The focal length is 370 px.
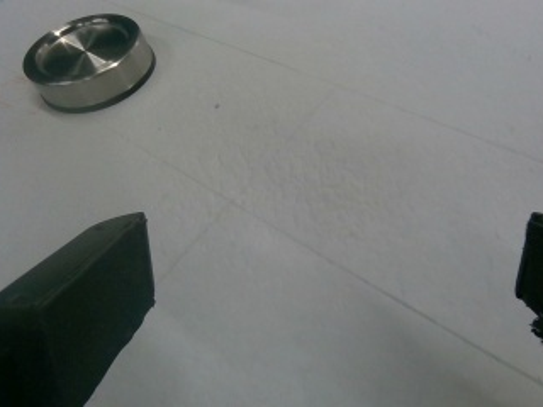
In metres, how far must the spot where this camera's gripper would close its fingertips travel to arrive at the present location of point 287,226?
0.05

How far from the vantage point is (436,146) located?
173mm

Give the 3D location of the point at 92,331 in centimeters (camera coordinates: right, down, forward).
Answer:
(-3.3, 2.3, 7.0)

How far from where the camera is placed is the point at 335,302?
141 mm

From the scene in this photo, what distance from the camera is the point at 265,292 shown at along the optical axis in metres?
0.15

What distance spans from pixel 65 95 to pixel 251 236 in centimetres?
14.6

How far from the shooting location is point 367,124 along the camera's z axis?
0.19 metres

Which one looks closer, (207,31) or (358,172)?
(358,172)

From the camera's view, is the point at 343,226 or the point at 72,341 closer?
the point at 72,341

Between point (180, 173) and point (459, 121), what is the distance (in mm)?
143

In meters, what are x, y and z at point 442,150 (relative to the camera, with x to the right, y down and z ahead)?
(0.082, -0.026, 0.172)

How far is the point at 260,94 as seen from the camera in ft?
0.70

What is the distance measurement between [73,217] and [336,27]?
19.1 centimetres

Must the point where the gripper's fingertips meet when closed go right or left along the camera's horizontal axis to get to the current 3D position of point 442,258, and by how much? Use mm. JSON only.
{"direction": "right", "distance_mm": 51}

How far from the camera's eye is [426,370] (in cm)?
12.3

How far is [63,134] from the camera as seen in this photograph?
0.22m

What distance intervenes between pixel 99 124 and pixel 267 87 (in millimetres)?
99

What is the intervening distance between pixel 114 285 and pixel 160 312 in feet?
0.27

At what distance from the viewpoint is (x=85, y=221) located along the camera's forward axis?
0.599 feet

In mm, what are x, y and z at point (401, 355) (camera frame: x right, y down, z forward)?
(46, 54, 127)

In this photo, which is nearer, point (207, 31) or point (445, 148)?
point (445, 148)

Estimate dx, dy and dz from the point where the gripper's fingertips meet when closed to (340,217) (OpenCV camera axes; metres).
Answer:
(0.013, 0.000, 0.050)

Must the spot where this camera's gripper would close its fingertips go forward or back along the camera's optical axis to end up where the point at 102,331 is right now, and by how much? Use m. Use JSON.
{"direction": "back", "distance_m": 0.039}

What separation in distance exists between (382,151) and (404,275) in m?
0.06

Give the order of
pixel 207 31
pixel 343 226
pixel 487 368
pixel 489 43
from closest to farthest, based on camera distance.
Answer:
pixel 487 368 < pixel 343 226 < pixel 489 43 < pixel 207 31

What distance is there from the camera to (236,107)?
0.21 meters

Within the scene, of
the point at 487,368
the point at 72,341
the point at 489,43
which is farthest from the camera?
the point at 489,43
